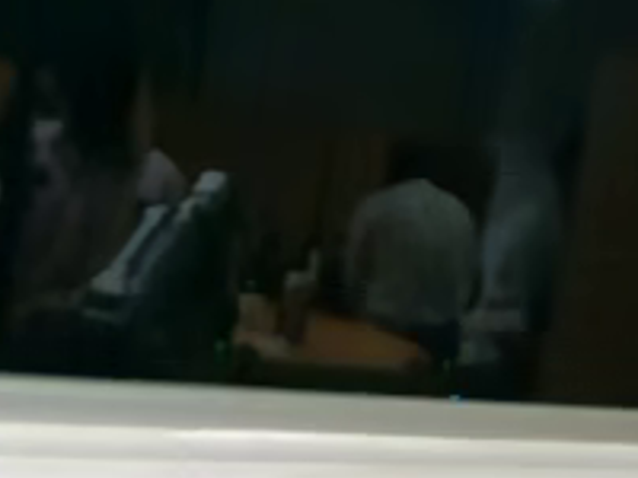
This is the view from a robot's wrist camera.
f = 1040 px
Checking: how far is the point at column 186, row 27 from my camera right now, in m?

Approximately 0.628m.

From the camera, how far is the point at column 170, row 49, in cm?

Approximately 62.7cm.

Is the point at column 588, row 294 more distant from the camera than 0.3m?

Yes.

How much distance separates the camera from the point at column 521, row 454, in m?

Approximately 0.600m.

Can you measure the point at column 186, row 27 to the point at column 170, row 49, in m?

Approximately 0.016m.

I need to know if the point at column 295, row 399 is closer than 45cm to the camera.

No.

